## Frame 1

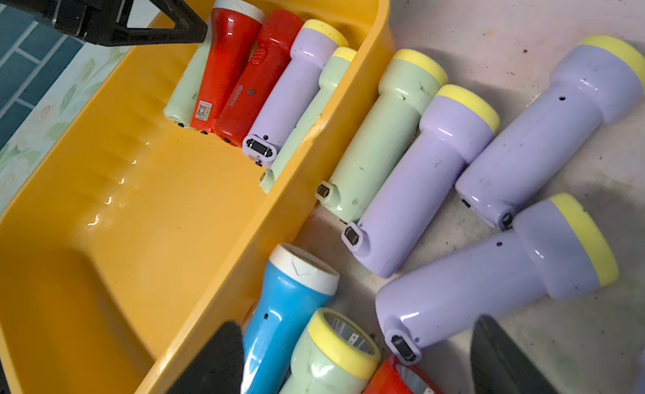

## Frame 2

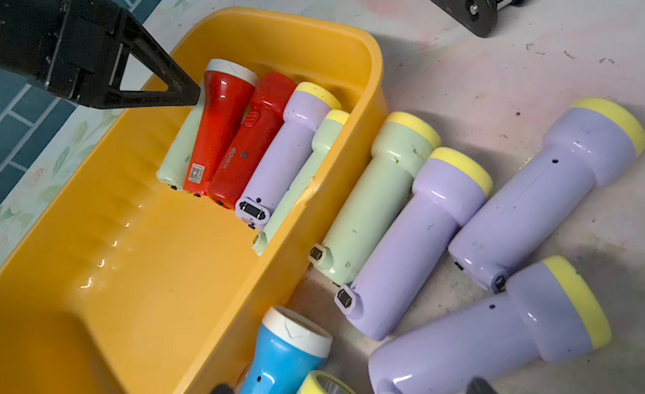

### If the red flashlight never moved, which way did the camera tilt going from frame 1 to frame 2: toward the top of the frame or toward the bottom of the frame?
toward the top of the frame

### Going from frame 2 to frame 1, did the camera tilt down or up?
down

